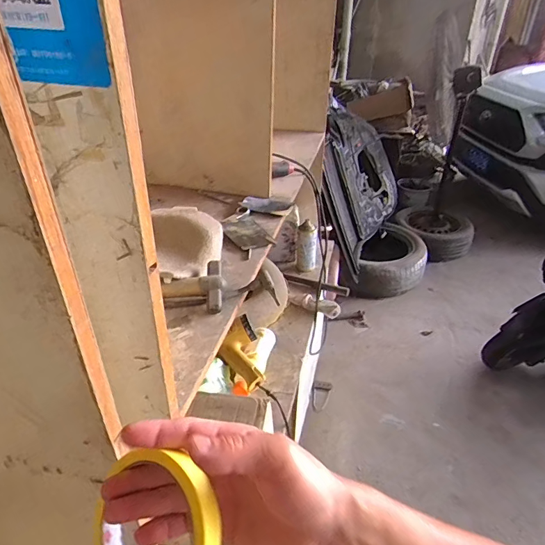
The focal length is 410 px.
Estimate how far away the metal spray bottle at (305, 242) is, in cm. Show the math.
Endpoints: (307, 219), (307, 272)
Actual size ~ 18.6 cm
Size in pixels = 272 - 219 = 53 px
Depth = focal length * actual size / size in pixels = 410 * 18.6 / 53 = 143.9 cm
